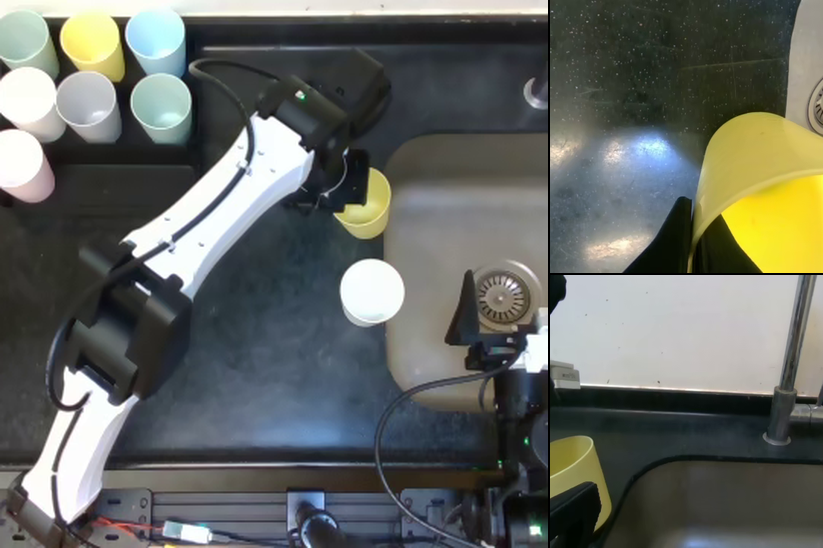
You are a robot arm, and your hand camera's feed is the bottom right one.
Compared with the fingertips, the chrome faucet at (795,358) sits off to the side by 10.8 centimetres to the right.
